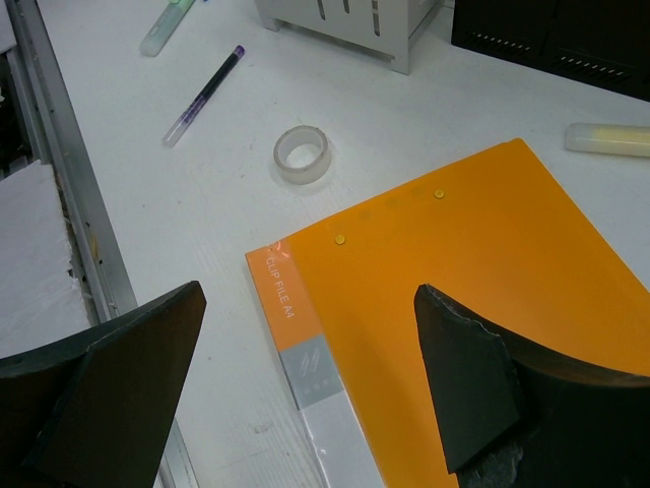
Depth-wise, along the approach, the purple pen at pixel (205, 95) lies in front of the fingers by 31.2 centimeters.
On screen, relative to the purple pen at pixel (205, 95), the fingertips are lower.
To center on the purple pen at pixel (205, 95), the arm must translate left.
